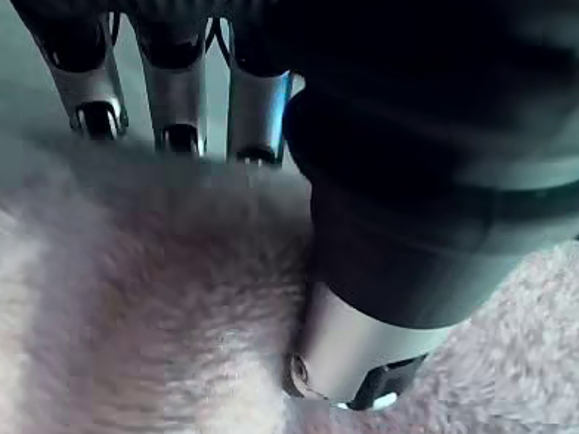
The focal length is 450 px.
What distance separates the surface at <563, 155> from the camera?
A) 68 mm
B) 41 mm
A)
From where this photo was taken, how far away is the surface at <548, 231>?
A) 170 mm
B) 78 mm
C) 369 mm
B)
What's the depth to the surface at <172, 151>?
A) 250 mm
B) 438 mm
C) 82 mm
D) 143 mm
D)
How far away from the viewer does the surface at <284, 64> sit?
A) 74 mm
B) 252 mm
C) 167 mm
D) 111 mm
A)
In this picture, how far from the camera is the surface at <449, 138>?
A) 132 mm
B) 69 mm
B)
